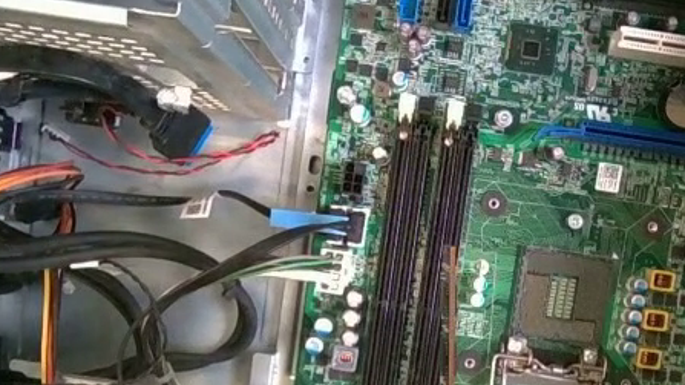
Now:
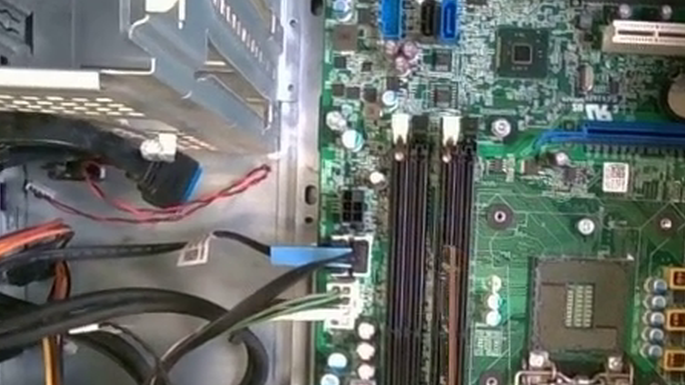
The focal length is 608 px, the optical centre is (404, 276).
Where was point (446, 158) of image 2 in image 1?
[448, 142]
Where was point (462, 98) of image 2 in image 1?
[469, 86]
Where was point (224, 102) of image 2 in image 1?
[241, 59]
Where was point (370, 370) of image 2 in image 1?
[353, 337]
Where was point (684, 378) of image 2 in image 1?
[655, 377]
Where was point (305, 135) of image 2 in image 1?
[315, 107]
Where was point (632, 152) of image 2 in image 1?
[627, 155]
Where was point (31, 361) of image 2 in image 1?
[29, 296]
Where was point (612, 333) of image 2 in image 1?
[590, 327]
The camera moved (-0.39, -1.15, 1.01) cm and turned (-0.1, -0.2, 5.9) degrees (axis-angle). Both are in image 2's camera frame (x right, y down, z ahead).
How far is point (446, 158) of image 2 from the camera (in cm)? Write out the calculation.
In image 1: (448, 142)
Lens distortion: small
With the camera's turn undone = (448, 142) rotated by (0.1, 0.2, -5.9) degrees = (436, 137)
Shift in y = 137 - 158 = -21 px
Pixels from centre = 137 - 276 = -139 px
Depth = (focal length × move down - pixels from centre × move ahead) / shift = (608 × (-1.15) - (-139) × 1.01) / (-21) = (-699.2 - (-140.39)) / (-21) = -558.81 / (-21) = 26.6 cm
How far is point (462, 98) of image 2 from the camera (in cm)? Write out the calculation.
In image 1: (469, 86)
Lens distortion: small
With the camera's turn undone = (469, 86) rotated by (0.1, 0.2, -5.9) degrees = (451, 79)
Shift in y = 79 - 98 = -19 px
Pixels from centre = 79 - 276 = -197 px
Depth = (focal length × move down - pixels from centre × move ahead) / shift = (608 × (-1.15) - (-197) × 1.01) / (-19) = (-699.2 - (-198.97)) / (-19) = -500.23 / (-19) = 26.3 cm
